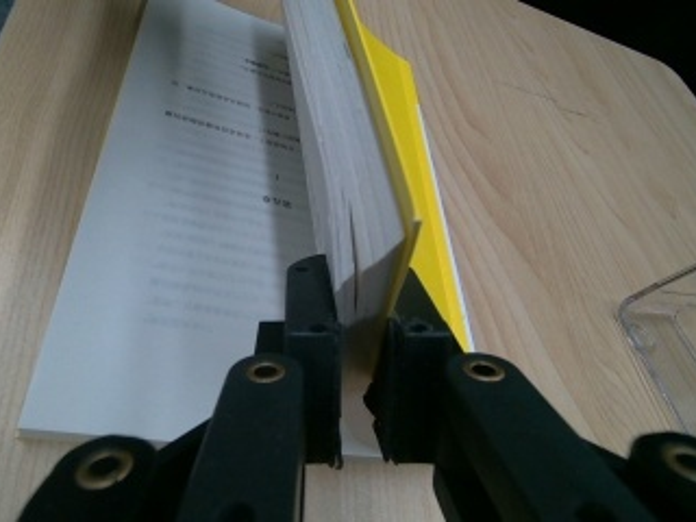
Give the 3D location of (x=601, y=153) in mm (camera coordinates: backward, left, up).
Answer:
(-359, -183, 79)

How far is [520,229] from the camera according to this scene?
0.263 metres

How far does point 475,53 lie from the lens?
0.359m

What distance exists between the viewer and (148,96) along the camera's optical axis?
7.76 inches

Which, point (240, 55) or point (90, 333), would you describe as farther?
point (240, 55)

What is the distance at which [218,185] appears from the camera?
189 millimetres

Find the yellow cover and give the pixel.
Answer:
[392, 140]

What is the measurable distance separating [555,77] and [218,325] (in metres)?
0.365

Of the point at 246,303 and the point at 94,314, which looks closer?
the point at 94,314

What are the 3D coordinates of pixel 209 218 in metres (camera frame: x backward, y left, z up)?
(-0.179, 0.054, 0.016)

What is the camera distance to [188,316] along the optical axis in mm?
154

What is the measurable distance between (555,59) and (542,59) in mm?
21

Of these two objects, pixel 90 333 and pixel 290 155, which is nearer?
pixel 90 333

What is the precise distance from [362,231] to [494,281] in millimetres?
158

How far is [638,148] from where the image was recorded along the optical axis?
39.4 centimetres

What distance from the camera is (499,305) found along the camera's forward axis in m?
0.224

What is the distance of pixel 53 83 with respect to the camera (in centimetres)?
17.9

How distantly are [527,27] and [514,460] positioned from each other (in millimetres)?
466
